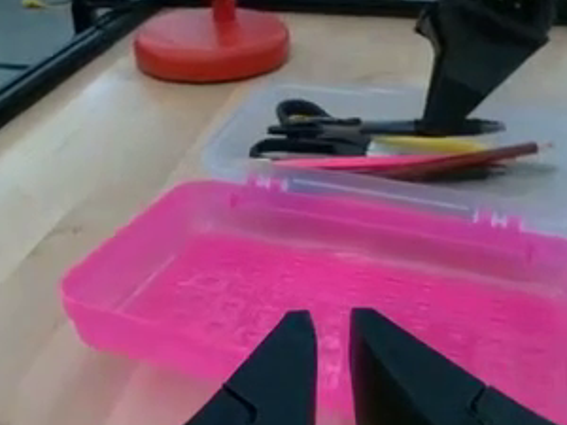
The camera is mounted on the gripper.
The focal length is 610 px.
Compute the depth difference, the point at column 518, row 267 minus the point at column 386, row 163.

-0.07 m

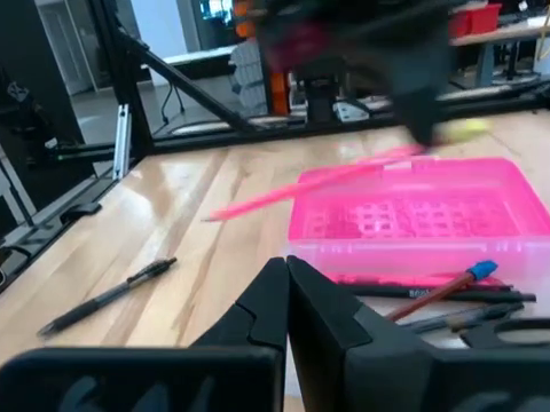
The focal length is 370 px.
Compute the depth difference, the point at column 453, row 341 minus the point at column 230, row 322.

0.18 m

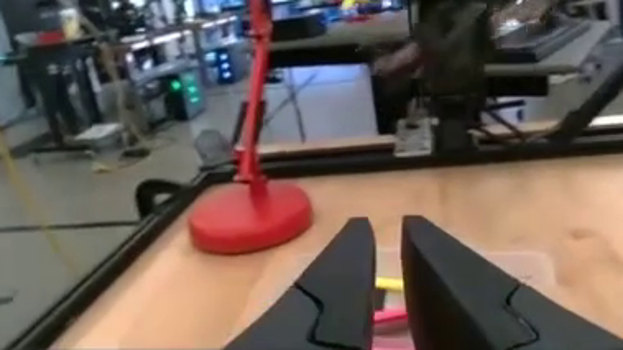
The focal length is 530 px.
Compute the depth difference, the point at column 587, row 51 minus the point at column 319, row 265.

1.00 m

